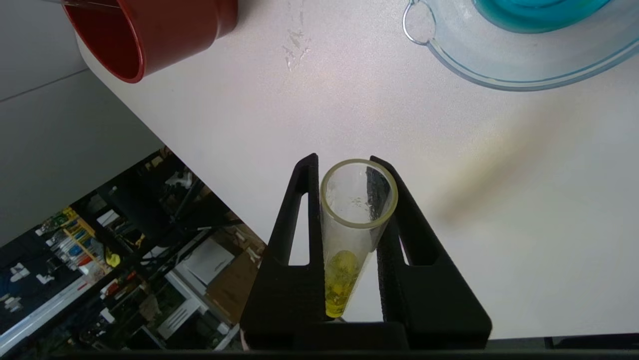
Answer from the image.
Is the surface at (552, 308) more than 13 centimetres from where the picture was taken? Write 1 for yes and 0 for no. 1
Find which of the surface at (352, 63) and the surface at (220, 234) lies farther from the camera. The surface at (220, 234)
The surface at (541, 105) is how far from the camera? Don't use digits. Seventeen centimetres
Quick one: depth of the surface at (544, 310)? Don't use digits. Twenty-four centimetres
